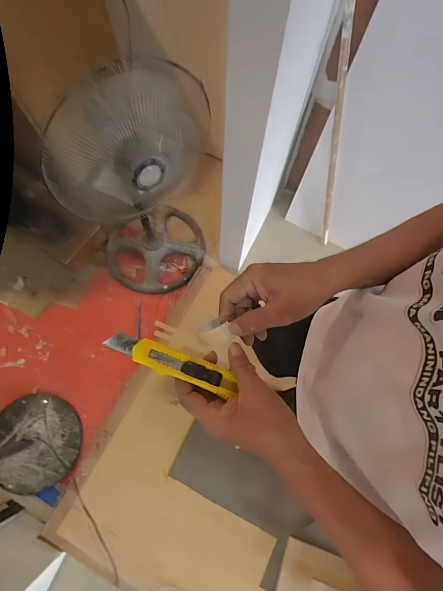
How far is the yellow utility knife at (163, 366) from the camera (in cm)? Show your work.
Opposite edges: (109, 338), (237, 389)
True size parallel to the image plane ~ 14.2 cm
Size in pixels = sqrt((237 - 109)**2 + (389 - 338)**2) = 138 px
Focal length ~ 320 px
Depth = focal length * true size / size in pixels = 320 * 14.2 / 138 = 32.9 cm
